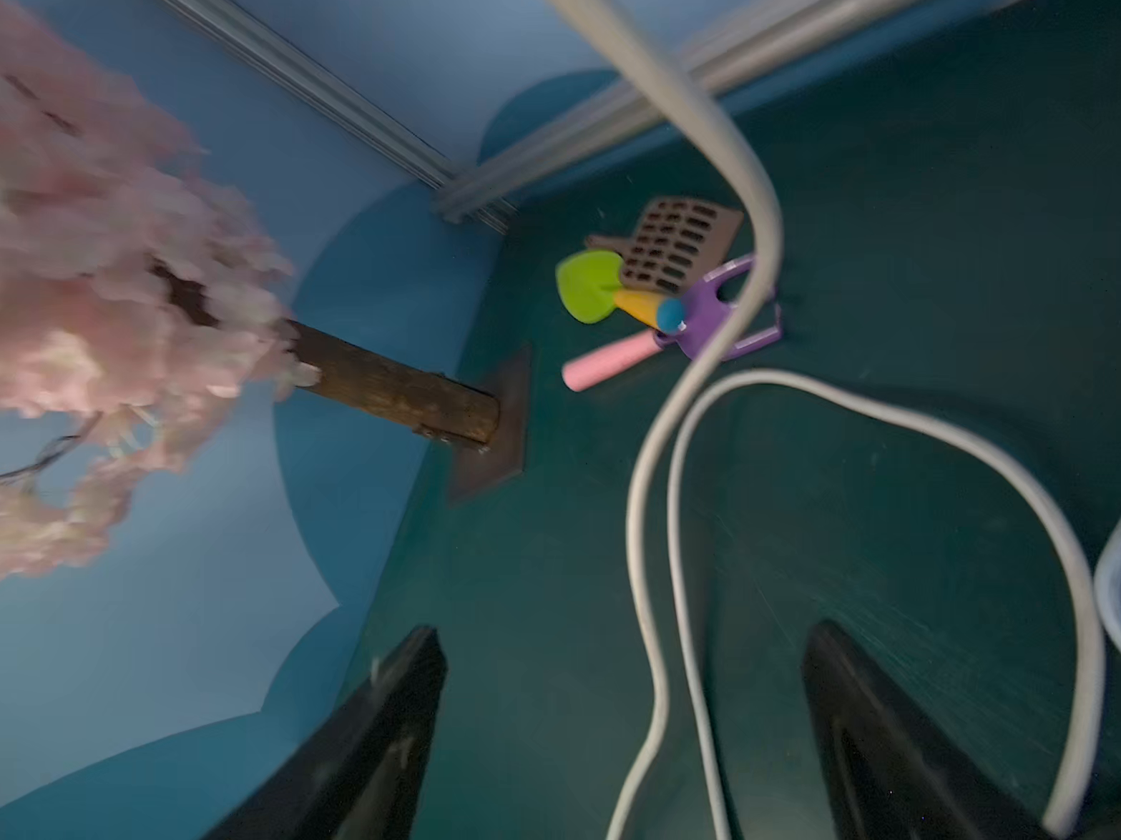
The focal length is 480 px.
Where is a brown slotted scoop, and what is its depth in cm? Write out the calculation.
Position in the image: (677, 246)
Opposite edges: (621, 272), (730, 208)
Size in the image = √((730 − 621)² + (272 − 208)²) = 126 px
True size ≈ 10.3 cm
Distance from the camera = focal length × true size ÷ size in the image = 480 × 10.3 ÷ 126 = 39.2 cm
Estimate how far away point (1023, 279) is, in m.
0.23
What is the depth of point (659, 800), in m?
0.27
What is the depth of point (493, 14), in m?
0.44
